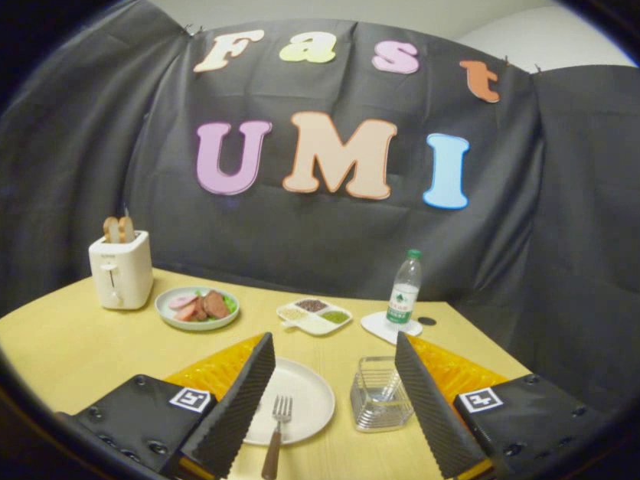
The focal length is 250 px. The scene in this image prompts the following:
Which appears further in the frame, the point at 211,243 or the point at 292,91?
the point at 211,243

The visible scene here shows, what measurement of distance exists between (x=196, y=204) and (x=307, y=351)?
714 mm

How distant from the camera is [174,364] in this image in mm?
339

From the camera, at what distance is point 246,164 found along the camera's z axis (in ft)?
2.671

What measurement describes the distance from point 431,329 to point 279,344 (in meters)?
0.397

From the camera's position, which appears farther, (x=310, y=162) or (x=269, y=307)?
(x=310, y=162)

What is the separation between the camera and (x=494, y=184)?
28.78 inches

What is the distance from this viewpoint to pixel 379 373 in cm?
30.9

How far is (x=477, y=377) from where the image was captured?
2.93 inches

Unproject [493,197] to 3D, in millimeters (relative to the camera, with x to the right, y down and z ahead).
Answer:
(617, -181, 734)

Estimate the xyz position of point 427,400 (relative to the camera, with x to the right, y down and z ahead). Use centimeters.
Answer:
(4.0, 7.2, 7.2)

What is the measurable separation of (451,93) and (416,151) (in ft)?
1.106

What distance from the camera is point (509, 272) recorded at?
0.776 m

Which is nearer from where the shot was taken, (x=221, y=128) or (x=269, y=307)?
(x=269, y=307)

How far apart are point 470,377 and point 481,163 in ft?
3.071

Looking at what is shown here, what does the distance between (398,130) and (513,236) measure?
63.0 centimetres

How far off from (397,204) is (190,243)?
2.578 feet

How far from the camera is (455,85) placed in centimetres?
68.2

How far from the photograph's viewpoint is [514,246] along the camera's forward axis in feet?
2.475

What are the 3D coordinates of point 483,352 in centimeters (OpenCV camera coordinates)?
(37.6, 30.5, 43.9)

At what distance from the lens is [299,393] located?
31.4 centimetres
